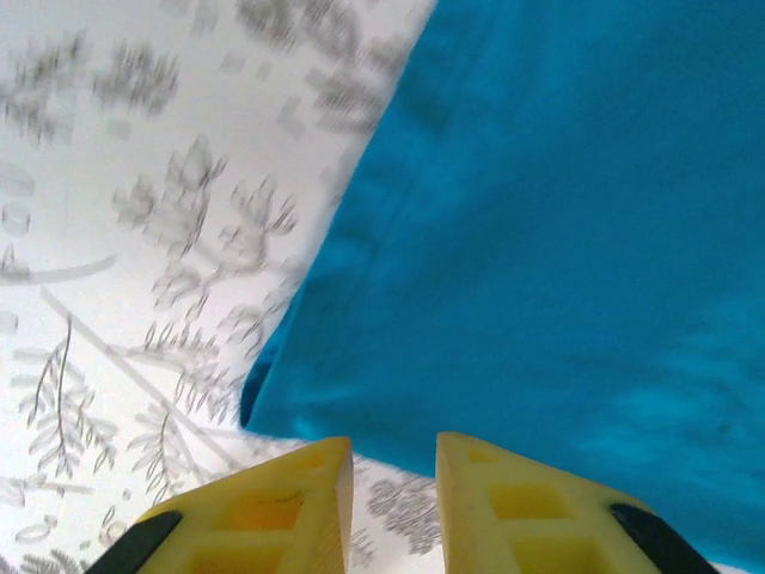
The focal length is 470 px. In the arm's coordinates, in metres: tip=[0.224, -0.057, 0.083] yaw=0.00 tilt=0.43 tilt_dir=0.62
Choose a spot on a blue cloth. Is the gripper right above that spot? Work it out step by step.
Blue cloth: at (534, 281)
Where the gripper would land: (317, 344)
Gap right in the image ≈ 0.090 m
Gap up in the image ≈ 0.016 m
Image right, in the arm's axes = (cos(yaw), sin(yaw)) = (cos(0.00), sin(0.00)) = (1.000, 0.000)
Image up, in the arm's axes = (-sin(yaw), cos(yaw)) = (0.000, 1.000)
Move = gap right × image right + gap up × image up = 0.090 × (1.000, 0.000) + 0.016 × (0.000, 1.000) = (0.090, 0.016) m
New position = tip + move = (0.224, -0.057) + (0.090, 0.016) = (0.314, -0.041) m
Length of the move = √(0.090² + 0.016²) = 0.091 m
Lined up (within 0.02 m)? 0.091 ≥ 0.02, so no
